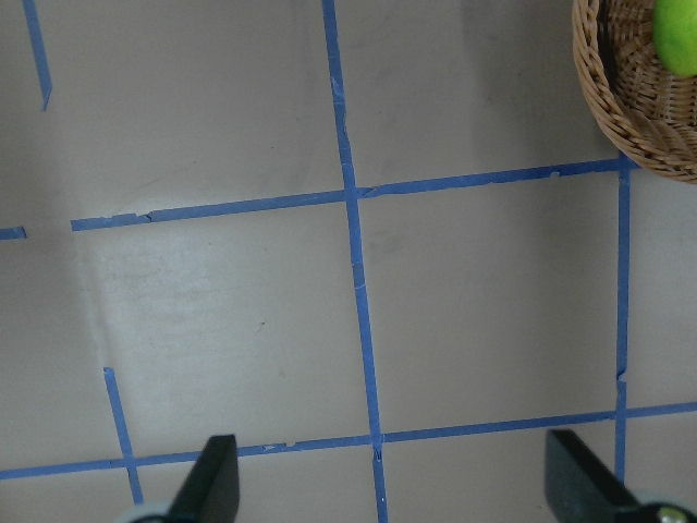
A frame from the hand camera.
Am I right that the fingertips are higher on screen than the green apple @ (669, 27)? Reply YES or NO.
NO
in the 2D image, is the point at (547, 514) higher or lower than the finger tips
lower
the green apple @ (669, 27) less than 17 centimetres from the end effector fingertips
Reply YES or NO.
NO
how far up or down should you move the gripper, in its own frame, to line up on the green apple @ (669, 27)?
up by 20.1 centimetres
